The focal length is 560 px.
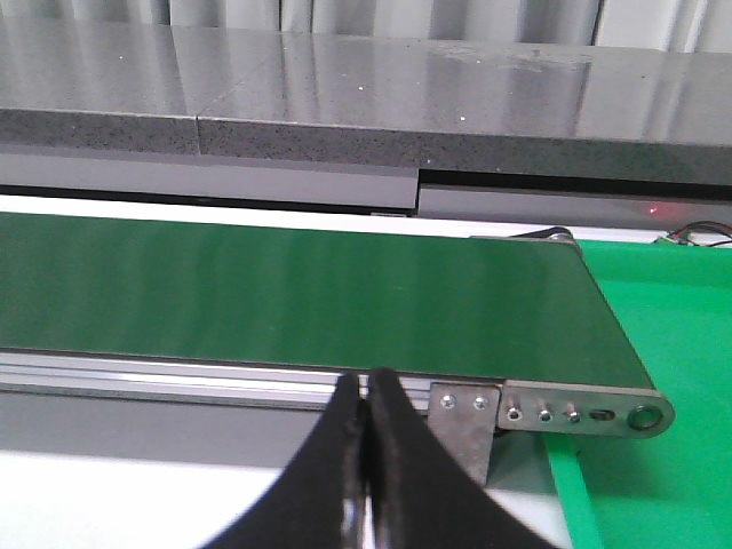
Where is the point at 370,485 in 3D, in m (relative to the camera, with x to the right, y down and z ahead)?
(0.001, 0.037, 0.094)

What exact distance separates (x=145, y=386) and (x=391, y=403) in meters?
0.225

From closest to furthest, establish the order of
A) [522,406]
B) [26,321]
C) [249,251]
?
1. [522,406]
2. [26,321]
3. [249,251]

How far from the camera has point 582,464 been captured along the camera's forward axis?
0.315 metres

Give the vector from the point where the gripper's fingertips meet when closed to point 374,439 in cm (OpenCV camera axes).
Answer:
(-0.1, -0.4, -2.8)

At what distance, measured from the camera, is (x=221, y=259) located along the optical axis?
14.37 inches

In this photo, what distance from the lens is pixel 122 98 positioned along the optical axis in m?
0.596

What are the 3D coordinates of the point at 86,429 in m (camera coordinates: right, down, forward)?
(-0.160, 0.097, 0.329)

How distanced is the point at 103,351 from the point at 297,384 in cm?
9.8

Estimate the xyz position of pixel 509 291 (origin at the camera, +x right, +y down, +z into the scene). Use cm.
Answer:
(9.0, 1.8, 34.4)

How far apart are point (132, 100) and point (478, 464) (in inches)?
19.86

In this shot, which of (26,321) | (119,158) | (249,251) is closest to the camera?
(26,321)

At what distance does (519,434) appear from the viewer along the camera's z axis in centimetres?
33.7

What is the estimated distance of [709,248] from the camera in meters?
0.484

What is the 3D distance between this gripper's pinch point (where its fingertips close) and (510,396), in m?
0.172

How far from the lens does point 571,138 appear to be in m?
0.537

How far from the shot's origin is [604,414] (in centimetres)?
27.1

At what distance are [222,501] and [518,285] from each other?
0.209 meters

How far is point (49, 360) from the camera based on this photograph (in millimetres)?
282

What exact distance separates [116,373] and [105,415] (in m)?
0.071

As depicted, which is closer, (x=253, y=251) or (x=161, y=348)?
(x=161, y=348)

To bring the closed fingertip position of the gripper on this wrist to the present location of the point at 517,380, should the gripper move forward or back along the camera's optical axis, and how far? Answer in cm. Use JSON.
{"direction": "forward", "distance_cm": 15.6}

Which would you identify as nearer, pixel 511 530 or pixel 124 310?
pixel 511 530

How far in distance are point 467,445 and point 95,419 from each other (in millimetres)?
217

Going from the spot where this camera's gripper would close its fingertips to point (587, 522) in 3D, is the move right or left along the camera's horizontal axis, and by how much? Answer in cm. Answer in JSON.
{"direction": "right", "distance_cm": 9.9}

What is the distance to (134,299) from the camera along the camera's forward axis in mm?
323

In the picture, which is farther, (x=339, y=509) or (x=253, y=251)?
(x=253, y=251)
